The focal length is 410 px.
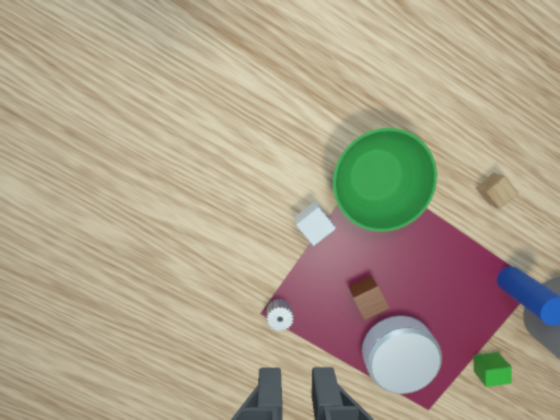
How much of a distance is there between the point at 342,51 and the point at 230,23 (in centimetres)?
11.4

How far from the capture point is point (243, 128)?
426 mm

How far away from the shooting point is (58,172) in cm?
43.0

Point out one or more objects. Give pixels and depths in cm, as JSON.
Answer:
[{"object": "bowl", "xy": [385, 179], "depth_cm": 44.1}, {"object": "block", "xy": [314, 223], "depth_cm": 42.4}, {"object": "can", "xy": [401, 354], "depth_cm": 46.1}, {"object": "gear", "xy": [279, 314], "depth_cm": 45.8}, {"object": "cylinder", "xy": [531, 294], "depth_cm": 42.2}, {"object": "cube", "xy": [368, 296], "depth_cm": 44.7}]

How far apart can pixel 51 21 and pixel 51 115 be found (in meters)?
0.088

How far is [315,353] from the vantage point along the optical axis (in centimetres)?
49.6

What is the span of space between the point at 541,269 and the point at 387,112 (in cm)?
26.3

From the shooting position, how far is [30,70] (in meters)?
0.404

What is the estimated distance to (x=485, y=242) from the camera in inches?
18.45

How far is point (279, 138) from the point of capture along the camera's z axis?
43.0 centimetres

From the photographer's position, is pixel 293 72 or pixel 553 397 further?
pixel 553 397

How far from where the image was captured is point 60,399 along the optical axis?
0.499 metres

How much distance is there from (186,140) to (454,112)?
11.05 inches

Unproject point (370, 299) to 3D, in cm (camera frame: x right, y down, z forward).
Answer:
(9.8, 9.7, 44.8)

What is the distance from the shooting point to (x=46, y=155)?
42.5 centimetres

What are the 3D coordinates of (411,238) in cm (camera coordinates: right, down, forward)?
(14.8, 3.3, 46.4)

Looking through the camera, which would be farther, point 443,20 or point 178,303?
point 178,303

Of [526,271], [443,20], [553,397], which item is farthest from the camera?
[553,397]
